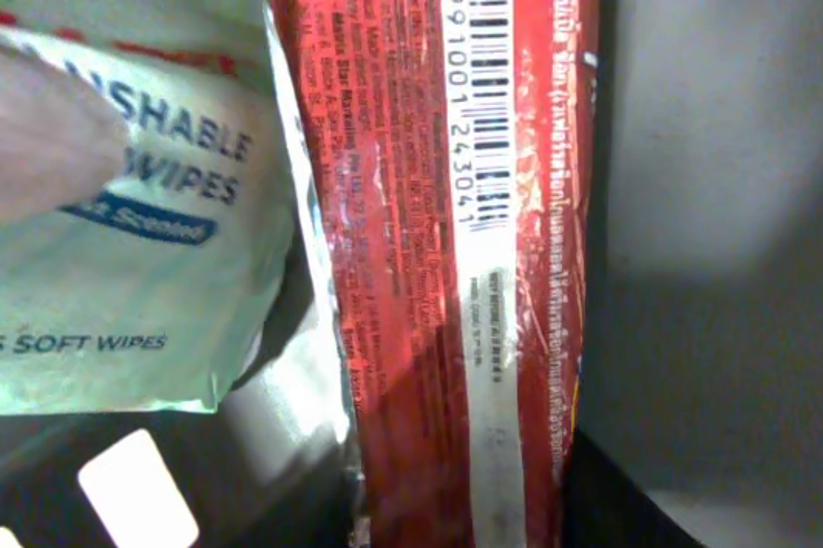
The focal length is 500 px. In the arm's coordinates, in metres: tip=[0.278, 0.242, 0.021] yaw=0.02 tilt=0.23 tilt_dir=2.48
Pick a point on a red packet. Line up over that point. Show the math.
Red packet: at (460, 311)
Where the gripper would land: (459, 455)
Offset right in the image ~ 0.004 m
Offset up in the image ~ 0.038 m
Image right, in the arm's axes = (cos(yaw), sin(yaw)) = (cos(0.02), sin(0.02)) = (1.000, 0.020)
Image up, in the arm's axes = (-sin(yaw), cos(yaw)) = (-0.020, 1.000)
Move = offset right * image right + offset up * image up = 0.004 * (1.000, 0.020) + 0.038 * (-0.020, 1.000) = (0.003, 0.038) m
Goal = tip + move = (0.278, 0.242) + (0.003, 0.038) = (0.281, 0.280) m
Length of the move = sqrt(0.003**2 + 0.038**2) = 0.038 m
Already lined up (within 0.02 m)? 0.038 >= 0.02, so no
